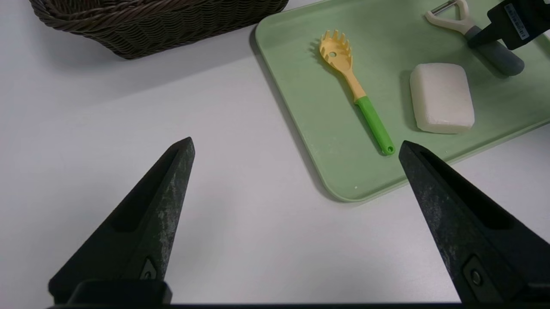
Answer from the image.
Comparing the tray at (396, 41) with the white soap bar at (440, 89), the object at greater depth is the tray.
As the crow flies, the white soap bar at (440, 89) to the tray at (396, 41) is 99 mm.
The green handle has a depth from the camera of 315 mm.
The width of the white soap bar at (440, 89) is 63 mm.
